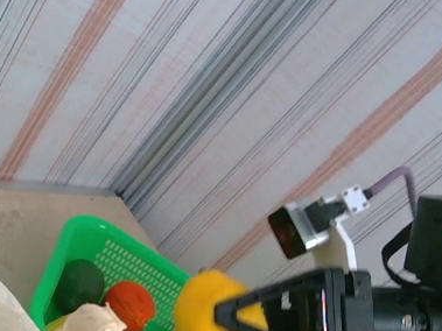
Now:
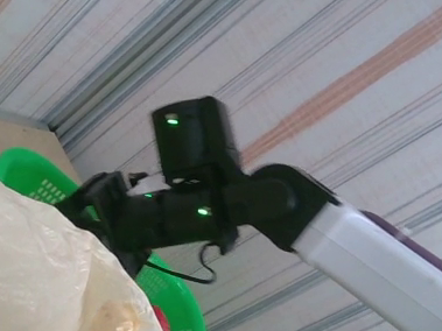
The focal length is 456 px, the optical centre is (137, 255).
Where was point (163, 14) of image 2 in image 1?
[204, 76]
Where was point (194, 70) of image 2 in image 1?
[240, 120]
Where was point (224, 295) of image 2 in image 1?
out of view
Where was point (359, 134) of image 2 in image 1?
[417, 151]
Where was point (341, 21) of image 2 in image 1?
[376, 48]
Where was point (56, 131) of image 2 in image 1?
[122, 195]
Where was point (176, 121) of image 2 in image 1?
moved
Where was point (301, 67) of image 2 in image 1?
[344, 97]
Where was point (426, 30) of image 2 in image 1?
out of view
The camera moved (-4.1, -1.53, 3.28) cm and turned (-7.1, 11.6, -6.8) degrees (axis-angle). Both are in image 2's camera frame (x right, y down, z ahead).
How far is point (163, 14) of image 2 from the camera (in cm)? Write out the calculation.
Same point in image 1: (204, 76)
Lens distortion: small
Corrected for the turn = (204, 76) rotated by (7.1, -11.6, 6.8) degrees = (138, 15)
Disparity in x = 138 − 163 = -25 px
Pixels from centre = 138 − 137 = 1 px
Depth = (focal length × move right − pixels from centre × move ahead) / disparity = (456 × (-4.1) − 1 × 3.28) / (-25) = (-1869.6 − 3.28) / (-25) = -1872.88 / (-25) = 74.9 cm
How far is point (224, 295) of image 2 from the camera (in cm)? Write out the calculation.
Same point in image 1: out of view, so can't triangulate
Depth ≈ 78.8 cm
